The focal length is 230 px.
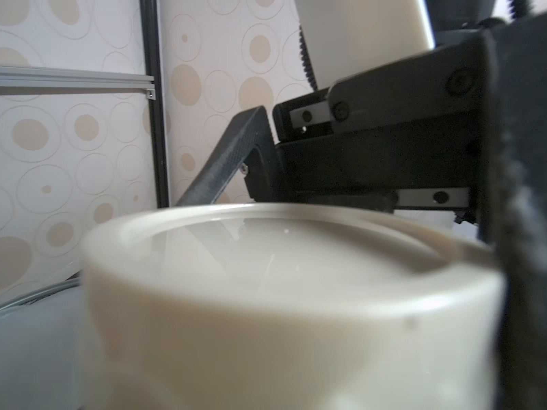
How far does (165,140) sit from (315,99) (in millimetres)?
784

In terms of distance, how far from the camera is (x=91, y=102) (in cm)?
56.5

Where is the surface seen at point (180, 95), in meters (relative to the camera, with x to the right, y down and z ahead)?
(-0.287, -0.316, 0.714)

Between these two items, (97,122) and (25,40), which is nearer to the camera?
(25,40)

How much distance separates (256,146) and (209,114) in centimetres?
67.0

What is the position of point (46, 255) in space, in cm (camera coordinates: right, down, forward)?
(-53.1, 11.0, 54.7)

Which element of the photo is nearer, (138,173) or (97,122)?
(97,122)

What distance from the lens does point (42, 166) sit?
0.50 m

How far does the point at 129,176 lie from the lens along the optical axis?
0.72 m

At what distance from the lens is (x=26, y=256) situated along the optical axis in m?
0.51

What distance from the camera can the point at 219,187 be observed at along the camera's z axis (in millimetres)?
90

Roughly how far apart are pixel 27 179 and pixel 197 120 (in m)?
0.41

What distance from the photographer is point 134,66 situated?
65.1 cm

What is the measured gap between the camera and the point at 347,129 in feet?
0.32

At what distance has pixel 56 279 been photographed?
57.8cm

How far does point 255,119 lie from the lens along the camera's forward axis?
10.9 centimetres

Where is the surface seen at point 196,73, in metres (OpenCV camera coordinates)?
(-0.225, -0.361, 0.676)

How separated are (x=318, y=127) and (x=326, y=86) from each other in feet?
0.06

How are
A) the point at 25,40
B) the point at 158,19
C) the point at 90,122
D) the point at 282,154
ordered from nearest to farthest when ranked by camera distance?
the point at 282,154
the point at 25,40
the point at 90,122
the point at 158,19

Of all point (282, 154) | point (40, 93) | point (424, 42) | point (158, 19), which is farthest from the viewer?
point (158, 19)

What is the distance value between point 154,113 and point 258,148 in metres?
0.76

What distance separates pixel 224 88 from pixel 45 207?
1.673 feet

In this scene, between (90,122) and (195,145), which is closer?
(90,122)
